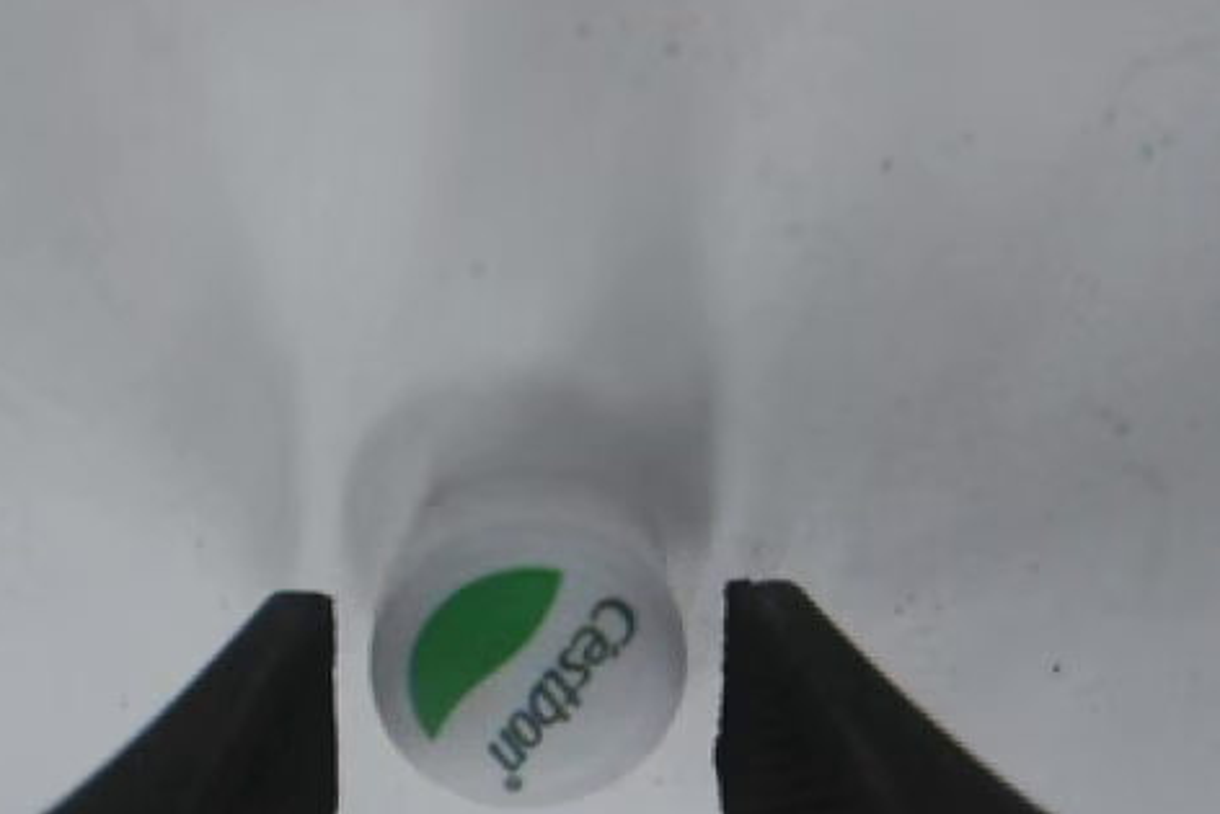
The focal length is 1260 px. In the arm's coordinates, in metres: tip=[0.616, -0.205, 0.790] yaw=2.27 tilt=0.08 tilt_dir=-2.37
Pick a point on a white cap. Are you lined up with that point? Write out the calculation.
White cap: at (528, 647)
Going straight down, the gripper lands at: (536, 684)
Error right in the picture ≈ -0.001 m
Error up in the picture ≈ 0.006 m
Picture right, in the arm's axes = (cos(yaw), sin(yaw)) = (cos(2.27), sin(2.27)) = (-0.644, 0.765)
Picture up, in the arm's axes = (-sin(yaw), cos(yaw)) = (-0.765, -0.644)
Move = error right * picture right + error up * picture up = -0.001 * (-0.644, 0.765) + 0.006 * (-0.765, -0.644) = (-0.004, -0.005) m
Goal = tip + move = (0.616, -0.205) + (-0.004, -0.005) = (0.612, -0.210) m
Length of the move = sqrt((-0.004)^2 + (-0.005)^2) = 0.006 m
Lined up (within 0.02 m)? 0.006 < 0.02, so yes
